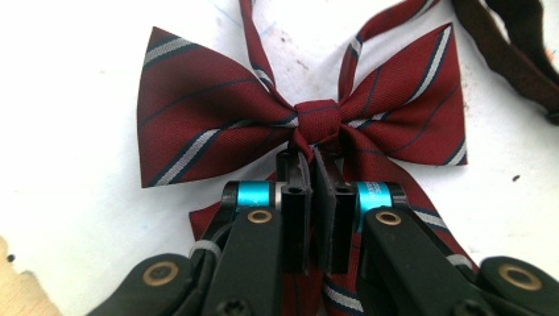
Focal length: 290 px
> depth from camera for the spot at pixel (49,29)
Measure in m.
Close to 0.137 m.
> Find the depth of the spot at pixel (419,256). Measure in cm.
5.3 cm or so.
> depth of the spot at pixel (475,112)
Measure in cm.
The depth is 12.7 cm.
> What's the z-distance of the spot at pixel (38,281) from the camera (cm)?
I'd estimate 11.5 cm.
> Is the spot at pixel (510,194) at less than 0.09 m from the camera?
no
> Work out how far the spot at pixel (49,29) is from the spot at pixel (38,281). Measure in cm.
About 11.5 cm, straight-line.
